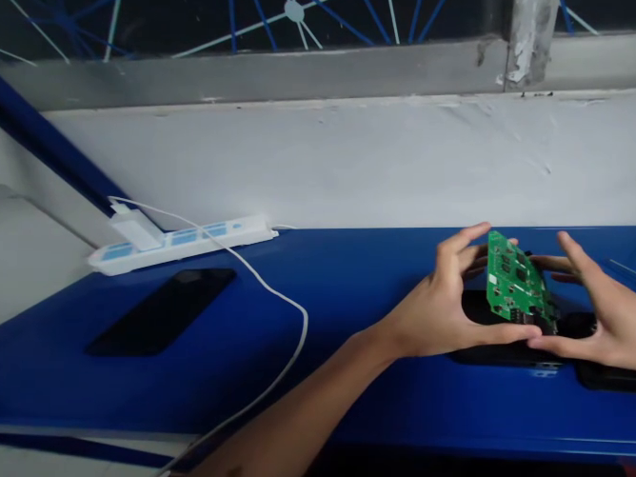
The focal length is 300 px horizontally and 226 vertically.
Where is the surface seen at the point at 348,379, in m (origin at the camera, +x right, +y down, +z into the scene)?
(0.018, 0.134, 0.211)

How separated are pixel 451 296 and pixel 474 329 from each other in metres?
0.036

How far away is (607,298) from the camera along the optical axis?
0.514 feet

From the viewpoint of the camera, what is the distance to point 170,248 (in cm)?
57.5

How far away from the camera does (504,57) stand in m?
0.359

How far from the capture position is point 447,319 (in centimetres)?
19.6

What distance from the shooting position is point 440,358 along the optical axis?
0.798 feet

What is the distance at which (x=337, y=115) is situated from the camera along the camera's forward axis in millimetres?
433

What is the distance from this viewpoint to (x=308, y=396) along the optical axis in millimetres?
212

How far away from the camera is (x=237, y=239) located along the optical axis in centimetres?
56.4

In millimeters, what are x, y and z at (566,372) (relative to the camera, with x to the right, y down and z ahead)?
(207, 155, 189)

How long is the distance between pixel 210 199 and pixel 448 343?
1.771 feet

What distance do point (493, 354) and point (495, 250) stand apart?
133mm

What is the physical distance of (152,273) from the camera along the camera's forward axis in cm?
57.1

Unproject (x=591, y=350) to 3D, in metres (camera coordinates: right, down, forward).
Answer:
(0.189, 0.105, 0.152)
